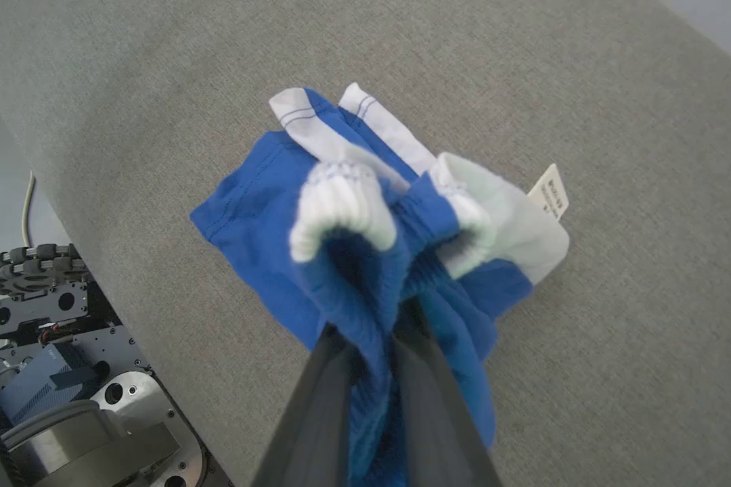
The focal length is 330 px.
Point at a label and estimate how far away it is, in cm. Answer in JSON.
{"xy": [549, 193], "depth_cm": 21.4}
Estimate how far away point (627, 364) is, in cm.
19.2
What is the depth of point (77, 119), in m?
0.267
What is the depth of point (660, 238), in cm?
20.8
